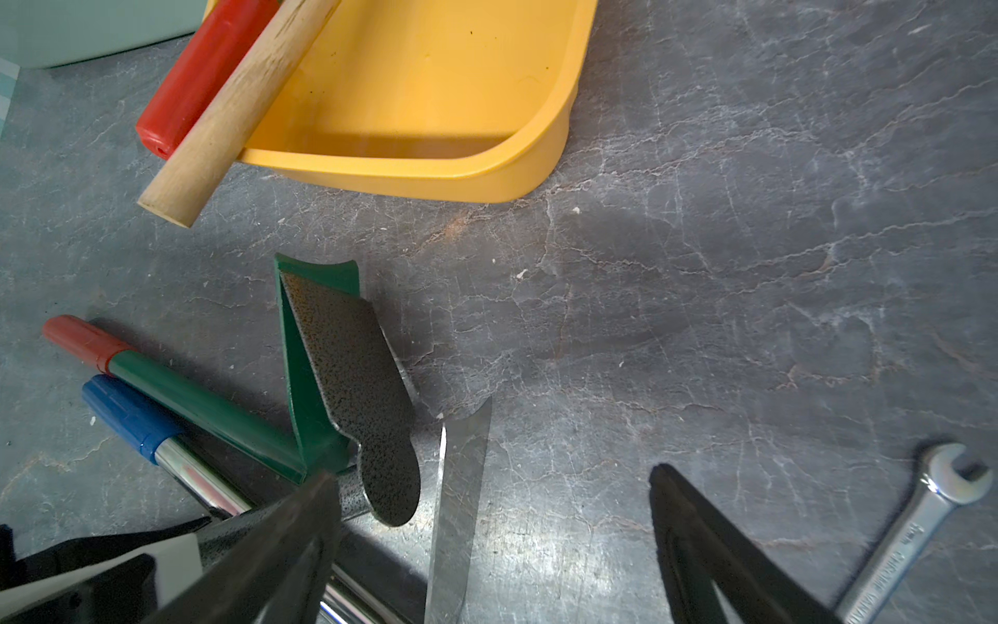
gripper-frame in-plane TCP move to the wooden handle at <185, 183> = Left 0.157 m; up 0.059 m
left-right and up-down from the gripper axis to the small wrench at <892, 564> = Right 0.165 m; down 0.067 m
the small wrench at <892, 564> distance from lens = 0.144 m
the wooden handle at <185, 183> depth value = 0.177 m
